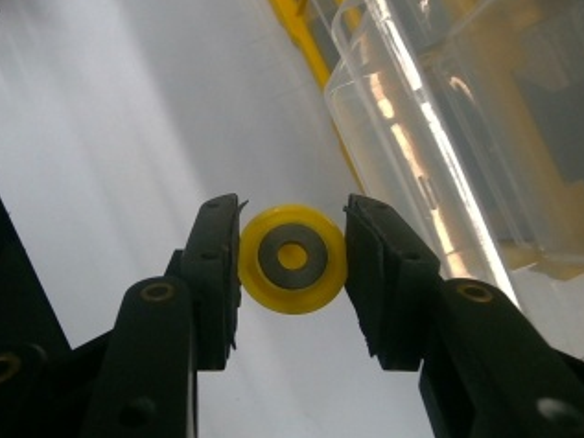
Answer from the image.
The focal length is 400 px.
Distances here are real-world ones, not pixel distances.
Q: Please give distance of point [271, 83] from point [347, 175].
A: 0.120 m.
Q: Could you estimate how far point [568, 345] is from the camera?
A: 0.442 m.
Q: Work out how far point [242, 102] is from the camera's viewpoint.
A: 0.396 m.
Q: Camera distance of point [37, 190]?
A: 0.358 m.
